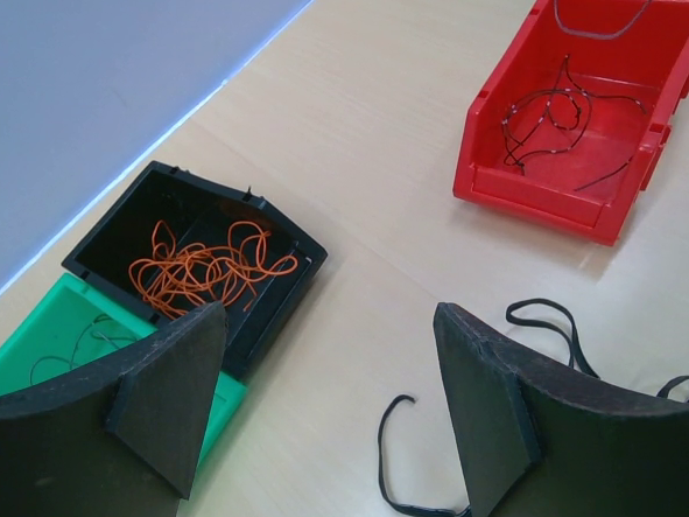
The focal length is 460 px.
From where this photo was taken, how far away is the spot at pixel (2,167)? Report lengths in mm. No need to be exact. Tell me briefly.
Somewhere near 454 millimetres.
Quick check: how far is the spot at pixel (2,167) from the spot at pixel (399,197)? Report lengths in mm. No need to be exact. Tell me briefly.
That's roughly 395 millimetres.
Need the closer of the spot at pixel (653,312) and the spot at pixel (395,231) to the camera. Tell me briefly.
Looks like the spot at pixel (653,312).
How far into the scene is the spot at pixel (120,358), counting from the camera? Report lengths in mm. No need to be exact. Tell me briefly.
It's roughly 97 millimetres from the lens.
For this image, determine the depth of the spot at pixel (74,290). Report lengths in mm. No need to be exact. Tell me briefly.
Close to 364 millimetres.
